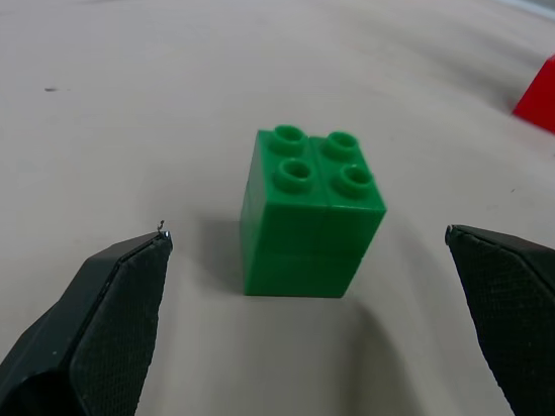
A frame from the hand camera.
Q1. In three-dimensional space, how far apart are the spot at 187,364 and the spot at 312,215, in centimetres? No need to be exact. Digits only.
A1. 5

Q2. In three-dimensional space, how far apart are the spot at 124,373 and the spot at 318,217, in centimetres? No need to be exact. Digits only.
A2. 6

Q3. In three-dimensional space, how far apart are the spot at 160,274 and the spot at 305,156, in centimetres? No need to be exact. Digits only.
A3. 5

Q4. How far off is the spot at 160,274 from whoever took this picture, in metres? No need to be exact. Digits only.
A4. 0.09

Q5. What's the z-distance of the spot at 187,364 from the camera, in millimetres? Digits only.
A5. 97

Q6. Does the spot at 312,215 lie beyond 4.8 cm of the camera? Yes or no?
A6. Yes

